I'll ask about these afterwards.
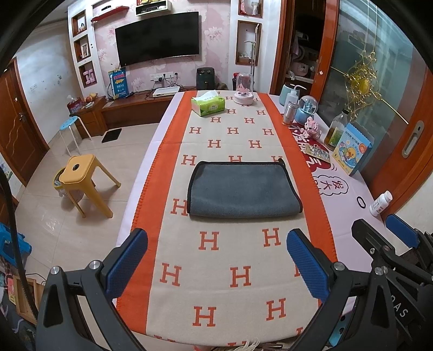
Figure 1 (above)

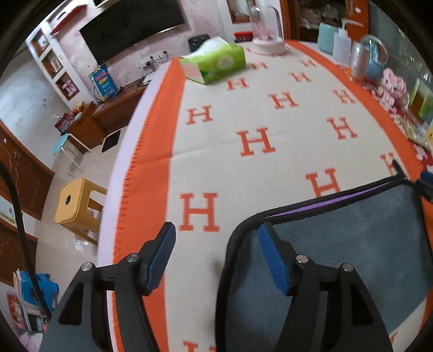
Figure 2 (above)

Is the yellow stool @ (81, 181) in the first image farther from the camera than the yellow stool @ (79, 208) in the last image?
yes
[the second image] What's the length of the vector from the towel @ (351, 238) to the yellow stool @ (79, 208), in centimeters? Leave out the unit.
106
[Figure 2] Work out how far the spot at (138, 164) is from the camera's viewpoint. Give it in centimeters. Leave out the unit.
24
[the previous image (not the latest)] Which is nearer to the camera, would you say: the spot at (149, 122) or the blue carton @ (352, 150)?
blue carton @ (352, 150)
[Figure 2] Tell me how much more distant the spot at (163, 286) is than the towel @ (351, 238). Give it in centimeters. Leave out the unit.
3
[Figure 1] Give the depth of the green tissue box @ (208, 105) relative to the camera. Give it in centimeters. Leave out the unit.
69
